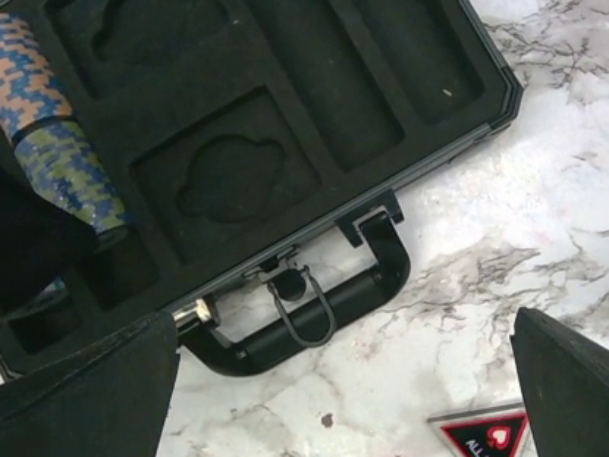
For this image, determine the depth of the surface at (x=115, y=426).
About 11.5 centimeters
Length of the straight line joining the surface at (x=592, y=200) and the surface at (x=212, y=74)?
About 24.2 centimeters
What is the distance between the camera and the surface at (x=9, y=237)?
About 25.8 centimeters
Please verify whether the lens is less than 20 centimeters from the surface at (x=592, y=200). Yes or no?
No
